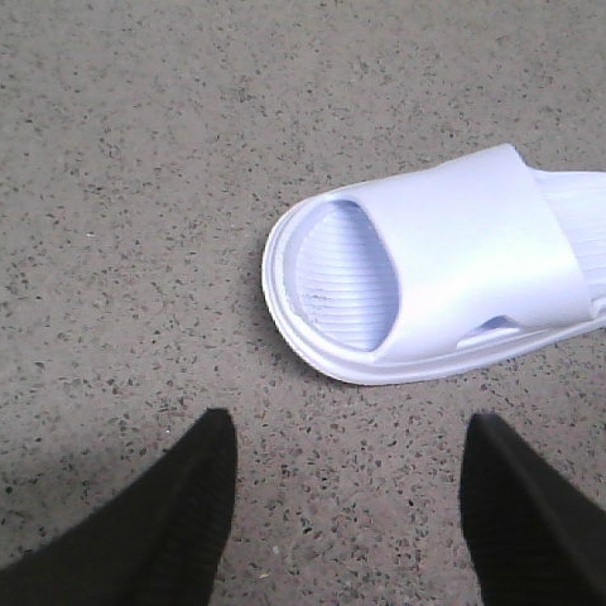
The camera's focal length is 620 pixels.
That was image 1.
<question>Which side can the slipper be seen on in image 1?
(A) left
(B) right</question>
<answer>B</answer>
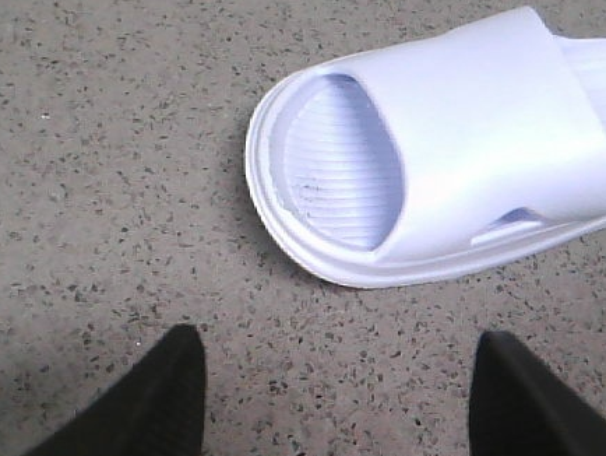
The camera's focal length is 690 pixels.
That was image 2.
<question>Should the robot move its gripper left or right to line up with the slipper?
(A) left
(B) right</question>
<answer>B</answer>
